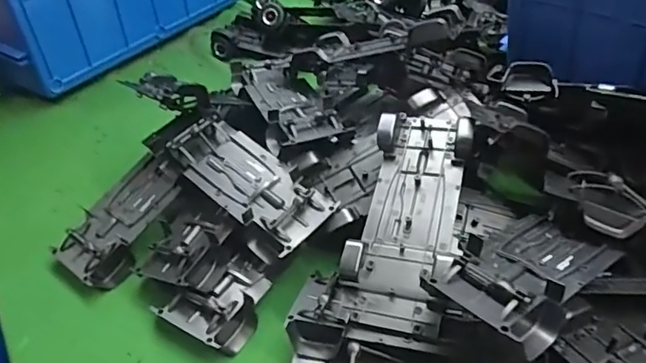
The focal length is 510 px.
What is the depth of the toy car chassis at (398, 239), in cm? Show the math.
Endpoints: (439, 119), (379, 327)
True size ≈ 17.0 cm
Size in pixels = √((439 - 379)² + (327 - 119)²) = 216 px
Distance = focal length · true size / size in pixels = 510 · 17.0 / 216 = 40.1 cm
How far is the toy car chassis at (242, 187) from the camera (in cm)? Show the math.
Endpoints: (187, 127), (311, 233)
True size ≈ 14.8 cm
Size in pixels = √((311 - 187)² + (233 - 127)²) = 163 px
Distance = focal length · true size / size in pixels = 510 · 14.8 / 163 = 46.3 cm
